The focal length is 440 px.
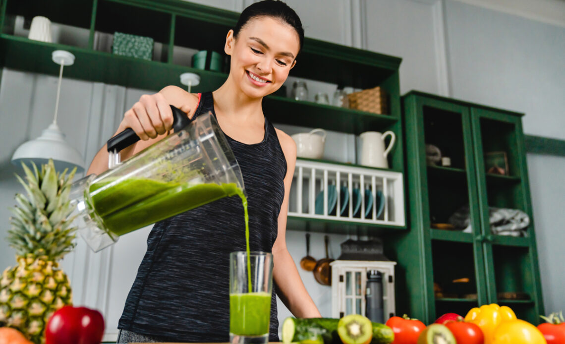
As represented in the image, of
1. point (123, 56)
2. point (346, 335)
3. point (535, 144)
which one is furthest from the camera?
point (535, 144)

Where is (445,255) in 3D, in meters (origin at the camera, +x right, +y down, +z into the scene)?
(1.08, 0.56, 2.89)

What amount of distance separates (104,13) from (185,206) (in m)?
1.88

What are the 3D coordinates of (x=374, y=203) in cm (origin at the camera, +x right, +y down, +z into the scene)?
(54, 19, 253)

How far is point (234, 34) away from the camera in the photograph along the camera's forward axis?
124 centimetres

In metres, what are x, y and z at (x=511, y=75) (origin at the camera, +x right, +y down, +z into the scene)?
(1.94, -0.82, 3.69)

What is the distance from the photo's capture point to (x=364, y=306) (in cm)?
239

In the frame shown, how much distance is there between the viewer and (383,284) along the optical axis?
2451 millimetres

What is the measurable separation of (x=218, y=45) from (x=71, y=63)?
0.81 meters

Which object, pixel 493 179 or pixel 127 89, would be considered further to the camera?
pixel 493 179

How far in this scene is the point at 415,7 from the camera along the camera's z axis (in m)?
3.47

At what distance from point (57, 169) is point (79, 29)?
82 centimetres

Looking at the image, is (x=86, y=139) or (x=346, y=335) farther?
(x=86, y=139)

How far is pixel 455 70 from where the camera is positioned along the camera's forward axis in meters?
3.48

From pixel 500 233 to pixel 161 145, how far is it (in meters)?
2.60

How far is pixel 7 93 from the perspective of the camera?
2.21 metres

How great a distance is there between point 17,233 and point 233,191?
36 cm

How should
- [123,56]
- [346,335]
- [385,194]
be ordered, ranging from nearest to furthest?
1. [346,335]
2. [123,56]
3. [385,194]

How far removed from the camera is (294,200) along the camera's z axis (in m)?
2.66

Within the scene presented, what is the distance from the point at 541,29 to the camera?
3.93 m

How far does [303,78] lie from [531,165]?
6.61 ft

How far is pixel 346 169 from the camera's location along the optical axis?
2547mm

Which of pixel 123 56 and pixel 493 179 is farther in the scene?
pixel 493 179
